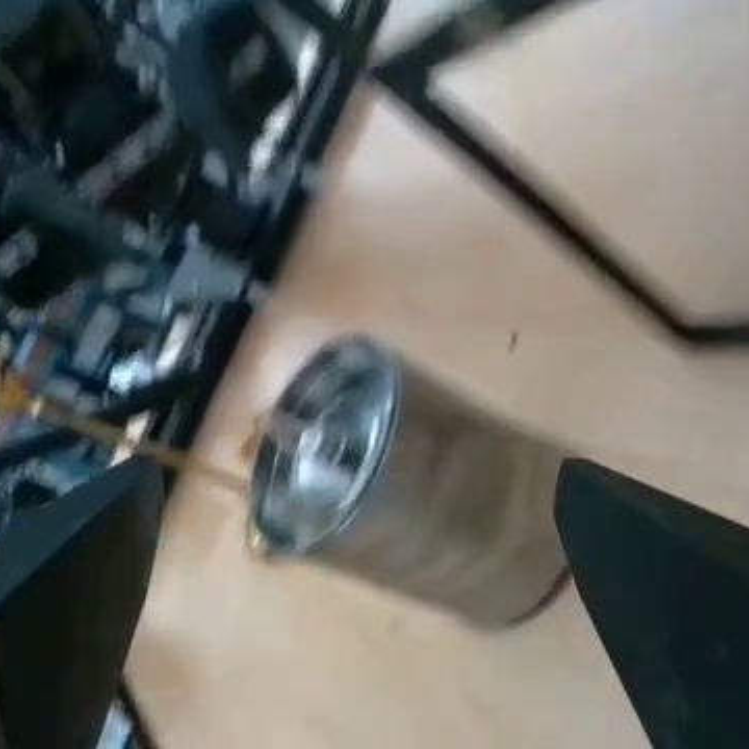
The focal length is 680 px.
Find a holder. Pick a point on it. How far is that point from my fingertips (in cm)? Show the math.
Where the fingertips would meet: at (367, 485), depth ≈ 10.9 cm
Holder: at (400, 489), depth ≈ 19.2 cm
Ahead = object depth - fingertip depth = 19.2 - 10.9 = 8.3 cm
Right of the fingertips ≈ 1.7 cm
Down from the fingertips ≈ 1.6 cm
Distance = sqrt(ahead^2 + right^2 + down^2) = sqrt(8.3^2 + 1.7^2 + 1.6^2) = 8.6 cm
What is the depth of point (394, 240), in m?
0.41
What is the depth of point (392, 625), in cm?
28.3
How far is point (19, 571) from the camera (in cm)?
6.7
